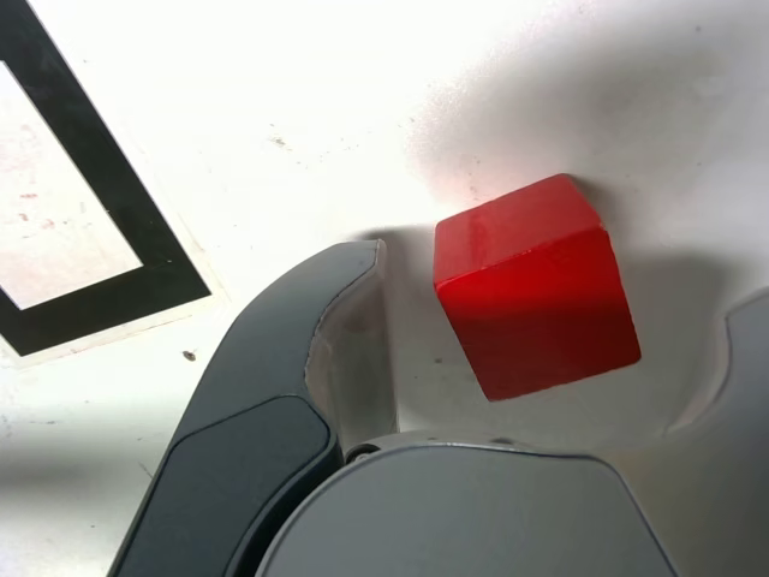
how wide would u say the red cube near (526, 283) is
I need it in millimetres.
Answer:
Around 38 millimetres across.
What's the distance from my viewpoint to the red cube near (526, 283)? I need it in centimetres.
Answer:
Around 10.6 centimetres.
